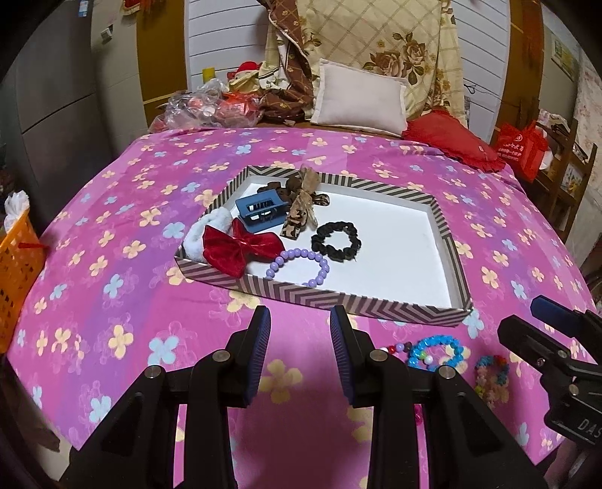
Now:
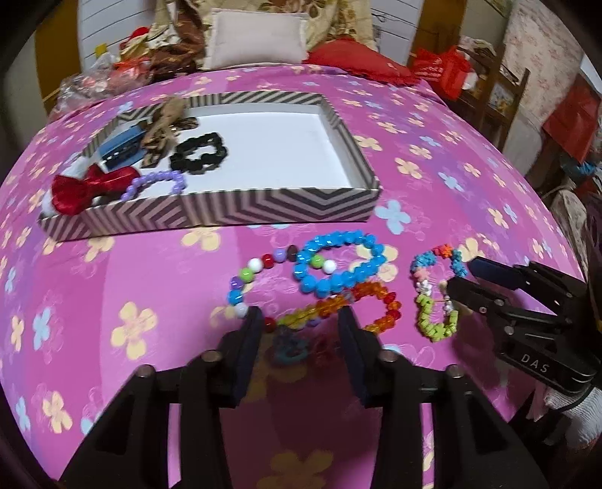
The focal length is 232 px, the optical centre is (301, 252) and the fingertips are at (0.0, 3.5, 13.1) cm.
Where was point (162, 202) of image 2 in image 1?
[324, 294]
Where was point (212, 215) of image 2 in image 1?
[358, 309]
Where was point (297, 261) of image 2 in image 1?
[411, 355]
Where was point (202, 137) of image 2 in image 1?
[338, 223]
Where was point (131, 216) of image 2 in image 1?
[289, 293]
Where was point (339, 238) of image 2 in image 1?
[437, 340]
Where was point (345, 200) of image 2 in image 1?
[448, 314]
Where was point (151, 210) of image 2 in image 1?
[311, 295]
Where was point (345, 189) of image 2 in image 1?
[451, 309]
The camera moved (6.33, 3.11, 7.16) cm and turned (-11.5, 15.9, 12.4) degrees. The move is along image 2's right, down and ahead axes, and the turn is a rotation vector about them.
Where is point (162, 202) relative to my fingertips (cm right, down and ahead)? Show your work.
In image 1: (324, 294)
Lens distortion: too large to triangulate
Depth ≈ 13.7 cm
Right of the camera ≈ -9.6 cm
Down from the camera ≈ -3.5 cm
From the fingertips = (right, down, depth) - fingertips = (-9.6, -3.5, 13.7) - (0.0, 3.5, 13.1) = (-9.6, -7.0, 0.6) cm
Is that point where the fingertips would close? no
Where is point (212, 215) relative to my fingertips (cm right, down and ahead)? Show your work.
In image 1: (358, 309)
Lens distortion: too large to triangulate
Depth ≈ 15.8 cm
Right of the camera ≈ -6.4 cm
Down from the camera ≈ -2.7 cm
From the fingertips = (right, down, depth) - fingertips = (-6.4, -2.7, 15.8) - (0.0, 3.5, 13.1) = (-6.4, -6.2, 2.7) cm
Is that point where the fingertips would close? no
